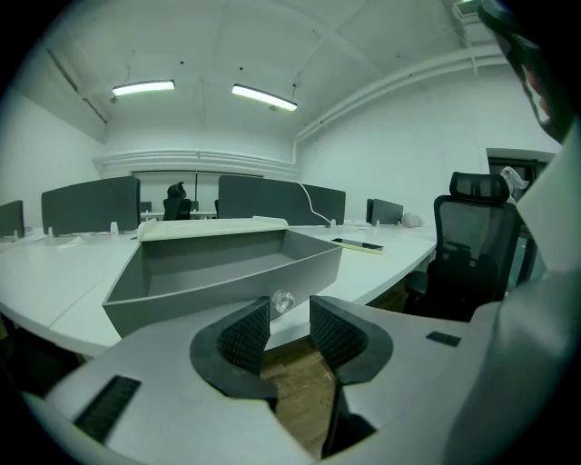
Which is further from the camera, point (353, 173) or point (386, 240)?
point (353, 173)

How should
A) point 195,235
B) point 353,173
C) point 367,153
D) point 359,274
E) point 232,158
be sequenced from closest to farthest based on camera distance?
point 195,235, point 359,274, point 367,153, point 353,173, point 232,158

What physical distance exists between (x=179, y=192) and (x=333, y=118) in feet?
9.481

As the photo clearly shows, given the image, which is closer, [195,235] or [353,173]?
[195,235]

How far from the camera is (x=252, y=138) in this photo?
121.38 inches

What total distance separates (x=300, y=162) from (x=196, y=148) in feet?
8.919

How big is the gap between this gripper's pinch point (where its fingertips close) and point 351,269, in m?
0.180

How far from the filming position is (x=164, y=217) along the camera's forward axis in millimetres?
1302

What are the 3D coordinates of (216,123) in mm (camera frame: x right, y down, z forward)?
(-1782, -2578, 2573)

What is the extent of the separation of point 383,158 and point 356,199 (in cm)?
85.4

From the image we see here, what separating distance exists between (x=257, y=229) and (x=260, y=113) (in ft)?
12.746

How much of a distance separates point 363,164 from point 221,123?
3.326m

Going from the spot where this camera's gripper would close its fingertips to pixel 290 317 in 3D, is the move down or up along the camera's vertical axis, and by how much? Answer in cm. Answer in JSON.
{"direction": "down", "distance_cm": 4.0}

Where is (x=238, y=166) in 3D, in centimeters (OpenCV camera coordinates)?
(-130.0, -160.0, 311.5)

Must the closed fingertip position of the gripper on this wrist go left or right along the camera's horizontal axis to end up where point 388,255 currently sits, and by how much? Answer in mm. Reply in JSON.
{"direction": "right", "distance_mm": 260}

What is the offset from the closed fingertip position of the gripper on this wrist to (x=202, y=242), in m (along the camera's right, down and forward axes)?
(-0.143, -0.036, 0.081)

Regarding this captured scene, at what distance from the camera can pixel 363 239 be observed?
0.532m

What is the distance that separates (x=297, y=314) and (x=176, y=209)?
5.257 ft

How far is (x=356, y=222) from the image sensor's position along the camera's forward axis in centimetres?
115.4

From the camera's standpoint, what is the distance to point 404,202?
5.460ft

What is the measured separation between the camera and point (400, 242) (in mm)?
488

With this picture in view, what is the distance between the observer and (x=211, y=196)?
124.20 inches

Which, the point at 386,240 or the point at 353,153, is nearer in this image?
the point at 386,240

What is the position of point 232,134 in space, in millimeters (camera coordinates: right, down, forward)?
(-1423, -2372, 2838)

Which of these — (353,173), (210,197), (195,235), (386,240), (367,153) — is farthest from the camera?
(210,197)

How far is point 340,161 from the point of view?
2551 mm

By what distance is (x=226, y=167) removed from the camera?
3.025m
